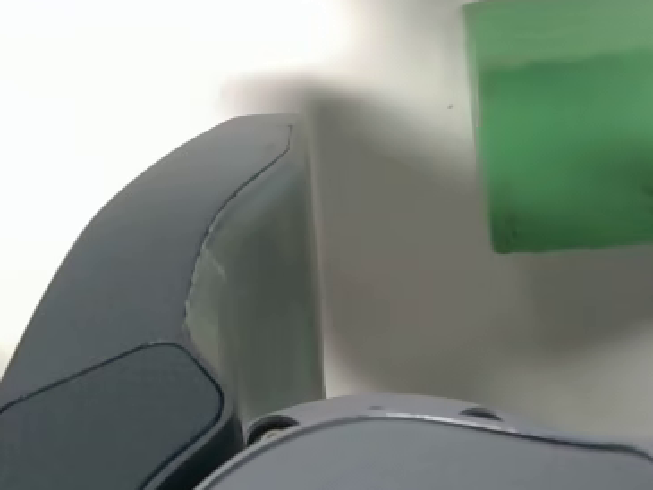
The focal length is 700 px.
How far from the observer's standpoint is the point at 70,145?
0.18 metres

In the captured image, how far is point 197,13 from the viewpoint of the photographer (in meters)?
0.16

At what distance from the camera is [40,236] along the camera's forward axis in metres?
0.20

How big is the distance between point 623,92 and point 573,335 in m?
0.10

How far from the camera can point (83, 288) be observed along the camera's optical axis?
8.4 cm

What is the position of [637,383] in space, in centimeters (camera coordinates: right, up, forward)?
(9.1, -4.0, 21.0)

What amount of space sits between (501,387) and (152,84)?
0.14 metres

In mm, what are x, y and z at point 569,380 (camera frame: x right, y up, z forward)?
(72, -39, 212)

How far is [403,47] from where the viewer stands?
159mm

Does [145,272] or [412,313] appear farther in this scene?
[412,313]

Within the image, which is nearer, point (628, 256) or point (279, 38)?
point (279, 38)

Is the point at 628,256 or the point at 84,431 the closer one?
the point at 84,431

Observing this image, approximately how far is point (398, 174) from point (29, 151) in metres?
0.10

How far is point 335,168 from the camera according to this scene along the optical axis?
7.05 inches

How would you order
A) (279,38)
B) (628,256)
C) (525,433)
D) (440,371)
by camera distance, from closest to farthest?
(525,433) → (279,38) → (628,256) → (440,371)

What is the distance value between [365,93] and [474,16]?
35 mm

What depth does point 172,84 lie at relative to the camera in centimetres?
17.0

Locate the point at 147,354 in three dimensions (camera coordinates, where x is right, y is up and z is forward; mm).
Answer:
(-19, -12, 75)

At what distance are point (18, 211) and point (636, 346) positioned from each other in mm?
179

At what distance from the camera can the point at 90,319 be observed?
0.08 metres

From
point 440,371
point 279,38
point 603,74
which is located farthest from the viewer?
point 440,371

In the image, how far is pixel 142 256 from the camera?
0.286 ft

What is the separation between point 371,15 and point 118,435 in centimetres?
11.6
